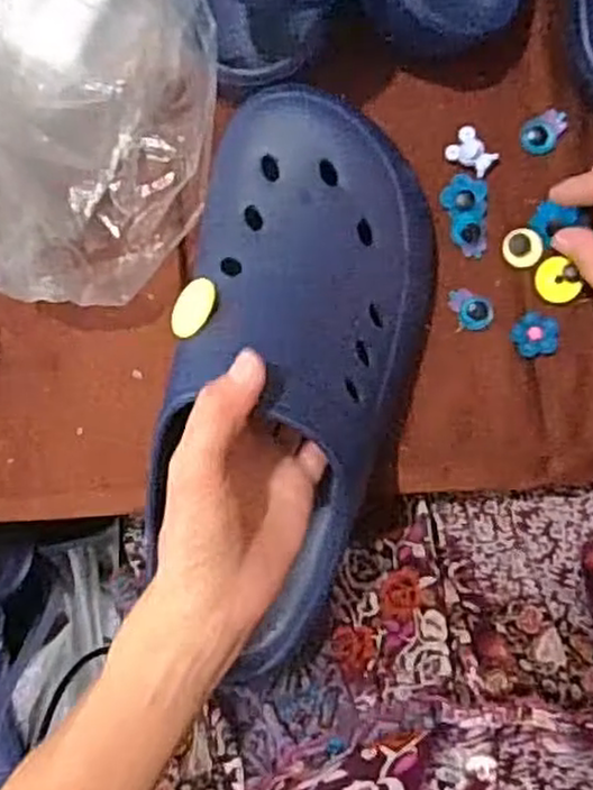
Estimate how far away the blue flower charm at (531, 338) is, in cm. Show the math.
Opposite edges: (510, 335), (560, 335)
True size ≈ 2.7 cm
Size in the image = 560 - 510 = 50 px
Focal length ≈ 810 px
Depth = focal length × true size / size in the image = 810 × 2.7 / 50 = 43.7 cm
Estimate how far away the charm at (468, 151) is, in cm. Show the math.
Opposite edges: (457, 130), (498, 160)
True size ≈ 2.7 cm
Size in the image = √((498 - 457)² + (160 - 130)²) = 51 px
Depth = focal length × true size / size in the image = 810 × 2.7 / 51 = 42.9 cm
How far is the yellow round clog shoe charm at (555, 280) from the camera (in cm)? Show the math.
Opposite edges: (533, 282), (584, 282)
True size ≈ 2.7 cm
Size in the image = 584 - 533 = 51 px
Depth = focal length × true size / size in the image = 810 × 2.7 / 51 = 42.9 cm
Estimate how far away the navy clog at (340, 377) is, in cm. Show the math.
Opposite edges: (352, 106), (233, 678)
True size ≈ 28.9 cm
Size in the image = √((352 - 233)² + (678 - 106)²) = 584 px
Depth = focal length × true size / size in the image = 810 × 28.9 / 584 = 40.1 cm
